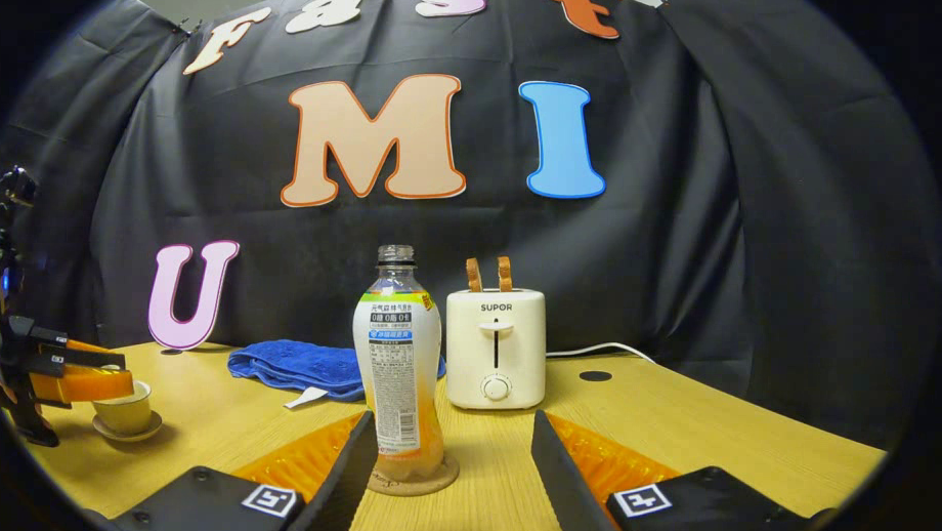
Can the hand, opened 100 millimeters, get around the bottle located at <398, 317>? Yes.
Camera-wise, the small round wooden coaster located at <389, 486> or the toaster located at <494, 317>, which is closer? Should be the small round wooden coaster.
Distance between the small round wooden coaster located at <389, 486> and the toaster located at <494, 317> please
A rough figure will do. Estimated: 243 millimeters.
